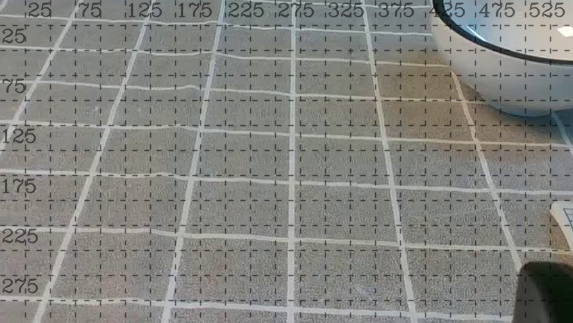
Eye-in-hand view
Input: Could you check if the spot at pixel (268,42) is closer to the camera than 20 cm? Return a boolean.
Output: false
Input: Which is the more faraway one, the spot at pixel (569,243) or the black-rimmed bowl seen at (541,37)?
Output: the black-rimmed bowl seen at (541,37)
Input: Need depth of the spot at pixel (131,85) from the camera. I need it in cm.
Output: about 43 cm
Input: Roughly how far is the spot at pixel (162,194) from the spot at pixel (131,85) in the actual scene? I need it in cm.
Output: about 10 cm
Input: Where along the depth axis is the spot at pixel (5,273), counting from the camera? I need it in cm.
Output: about 32 cm
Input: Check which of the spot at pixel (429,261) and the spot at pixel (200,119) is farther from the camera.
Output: the spot at pixel (200,119)
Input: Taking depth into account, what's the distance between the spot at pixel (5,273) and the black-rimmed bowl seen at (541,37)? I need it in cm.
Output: about 32 cm
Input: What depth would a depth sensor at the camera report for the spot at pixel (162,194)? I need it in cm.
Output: about 36 cm
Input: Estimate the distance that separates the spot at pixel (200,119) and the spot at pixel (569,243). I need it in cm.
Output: about 20 cm
